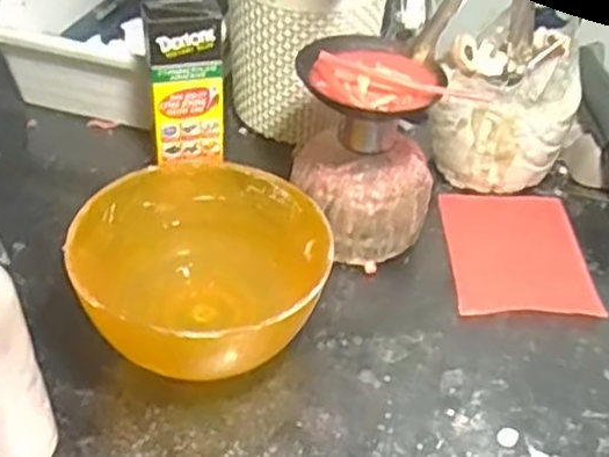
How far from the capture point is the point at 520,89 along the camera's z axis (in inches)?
17.07

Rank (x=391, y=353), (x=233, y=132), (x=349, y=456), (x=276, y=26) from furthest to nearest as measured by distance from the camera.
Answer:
1. (x=233, y=132)
2. (x=276, y=26)
3. (x=391, y=353)
4. (x=349, y=456)

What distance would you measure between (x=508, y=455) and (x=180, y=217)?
189mm

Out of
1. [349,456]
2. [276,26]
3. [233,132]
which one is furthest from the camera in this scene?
[233,132]

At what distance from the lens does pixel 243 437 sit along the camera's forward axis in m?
0.343

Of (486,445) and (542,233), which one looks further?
(542,233)

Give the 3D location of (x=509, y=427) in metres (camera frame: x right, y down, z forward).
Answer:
(0.092, 0.089, 0.352)

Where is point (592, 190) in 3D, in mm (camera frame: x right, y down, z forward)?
(180, -24, 488)

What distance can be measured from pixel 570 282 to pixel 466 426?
0.113m

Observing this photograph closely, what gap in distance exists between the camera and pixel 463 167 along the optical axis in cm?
46.5

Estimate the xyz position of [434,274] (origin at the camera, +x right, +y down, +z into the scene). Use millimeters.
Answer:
(70, 25, 425)

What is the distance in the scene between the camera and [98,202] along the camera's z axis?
0.359 metres

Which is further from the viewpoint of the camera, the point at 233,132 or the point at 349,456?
the point at 233,132

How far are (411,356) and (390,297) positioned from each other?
42 mm

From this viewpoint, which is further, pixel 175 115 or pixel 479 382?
pixel 175 115

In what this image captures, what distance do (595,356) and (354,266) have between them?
0.130 m

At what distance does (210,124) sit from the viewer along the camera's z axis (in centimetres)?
45.6

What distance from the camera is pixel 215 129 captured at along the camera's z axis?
45.9 centimetres

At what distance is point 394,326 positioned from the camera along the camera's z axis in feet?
1.302

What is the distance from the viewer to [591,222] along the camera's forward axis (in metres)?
0.468

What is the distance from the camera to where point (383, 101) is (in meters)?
0.370

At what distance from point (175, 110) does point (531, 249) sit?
21.3 centimetres

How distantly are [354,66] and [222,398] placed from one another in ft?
0.543
